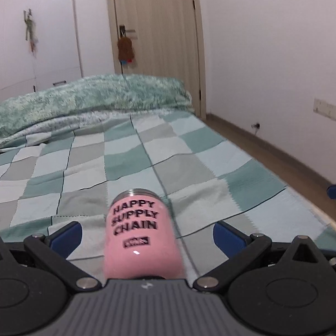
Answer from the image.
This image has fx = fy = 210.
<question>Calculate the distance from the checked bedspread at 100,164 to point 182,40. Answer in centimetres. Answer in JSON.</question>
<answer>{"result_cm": 179.1}</answer>
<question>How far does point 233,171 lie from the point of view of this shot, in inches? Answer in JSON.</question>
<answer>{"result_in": 14.1}</answer>
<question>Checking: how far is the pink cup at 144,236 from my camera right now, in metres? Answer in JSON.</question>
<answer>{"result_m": 0.183}</answer>
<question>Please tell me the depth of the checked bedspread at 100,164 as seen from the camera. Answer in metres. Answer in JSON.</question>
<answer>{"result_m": 0.441}</answer>
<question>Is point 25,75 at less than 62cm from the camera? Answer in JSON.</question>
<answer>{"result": false}</answer>
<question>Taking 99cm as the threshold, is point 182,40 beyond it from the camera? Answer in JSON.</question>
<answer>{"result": true}</answer>
